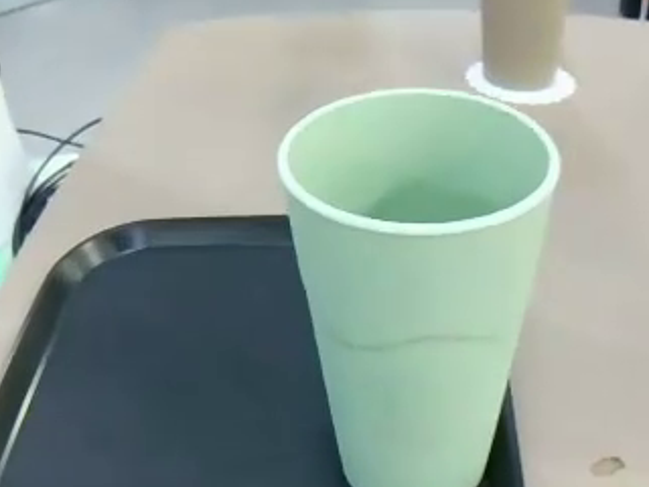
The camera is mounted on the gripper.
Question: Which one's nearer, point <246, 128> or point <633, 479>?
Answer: point <633, 479>

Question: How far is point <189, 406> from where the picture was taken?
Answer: approx. 356 millimeters

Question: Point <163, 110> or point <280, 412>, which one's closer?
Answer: point <280, 412>

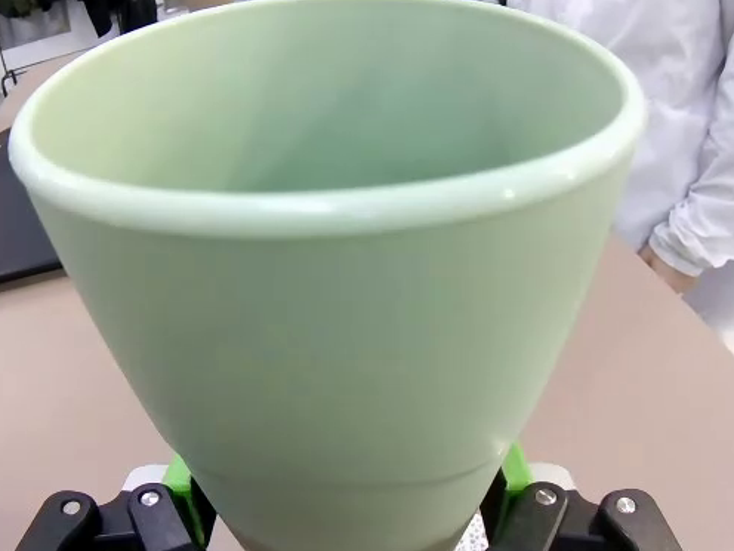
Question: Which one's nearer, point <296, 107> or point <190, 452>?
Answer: point <190, 452>

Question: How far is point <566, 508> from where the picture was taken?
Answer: approx. 94 millimeters

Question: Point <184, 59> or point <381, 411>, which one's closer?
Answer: point <381, 411>

